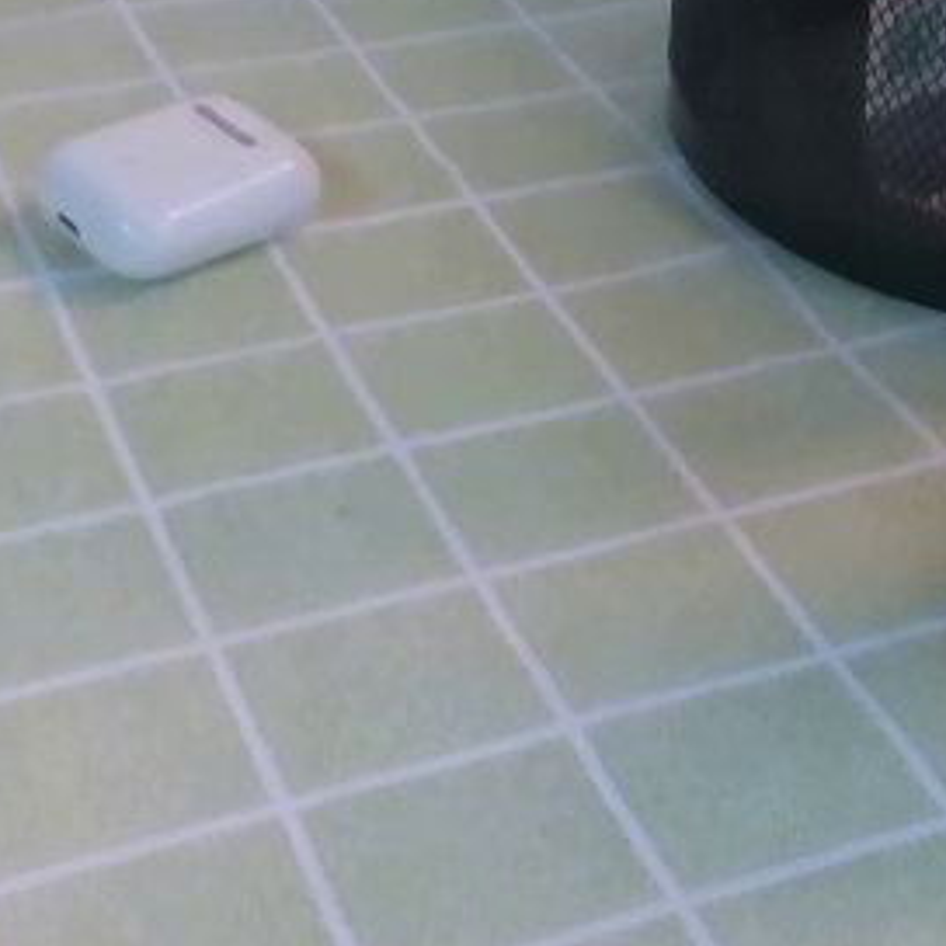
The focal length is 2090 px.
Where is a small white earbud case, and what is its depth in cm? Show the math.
Position in the image: (182, 186)
Opposite edges: (62, 226), (299, 147)
Apparent size = √((299 - 62)² + (226 - 147)²) = 250 px
True size ≈ 5.3 cm
Depth = focal length · true size / apparent size = 2090 · 5.3 / 250 = 44.3 cm
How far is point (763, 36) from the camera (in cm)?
46.1
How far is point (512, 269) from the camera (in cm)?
45.1
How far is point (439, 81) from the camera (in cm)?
51.9
